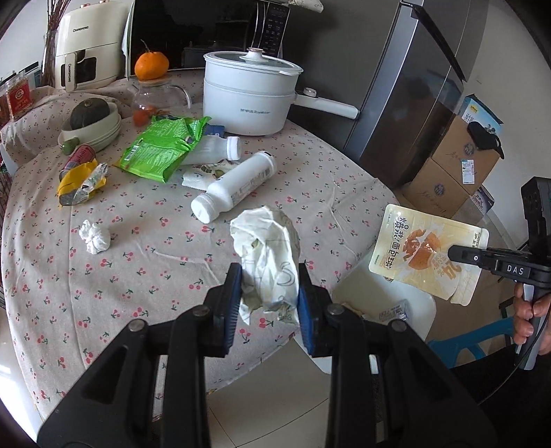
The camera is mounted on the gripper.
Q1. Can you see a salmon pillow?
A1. Nope.

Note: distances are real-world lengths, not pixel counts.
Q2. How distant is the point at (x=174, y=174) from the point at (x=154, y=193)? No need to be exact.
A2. Roughly 59 millimetres.

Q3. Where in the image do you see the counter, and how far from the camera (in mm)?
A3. (x=346, y=178), 455 millimetres

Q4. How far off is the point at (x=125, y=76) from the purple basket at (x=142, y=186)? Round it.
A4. This photo doesn't show any purple basket.

